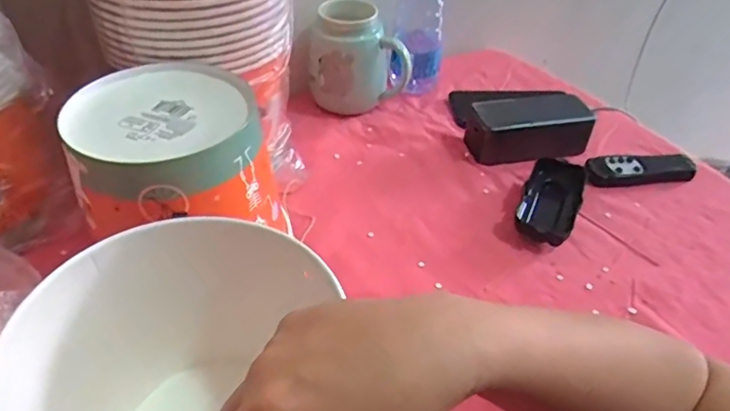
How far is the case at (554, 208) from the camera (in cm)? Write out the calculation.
Edges: (565, 160), (537, 241)
Actual size parallel to the image plane ≈ 8.3 cm
Size in the image = √((565 − 537)² + (241 − 160)²) = 86 px
Focal length ≈ 550 px
Distance from the camera = focal length × actual size / size in the image = 550 × 8.3 / 86 = 53.1 cm
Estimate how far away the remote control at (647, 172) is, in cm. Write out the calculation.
Edges: (586, 172), (696, 166)
Actual size parallel to the image plane ≈ 11.7 cm
Size in the image = √((696 − 586)² + (172 − 166)²) = 110 px
Distance from the camera = focal length × actual size / size in the image = 550 × 11.7 / 110 = 58.5 cm
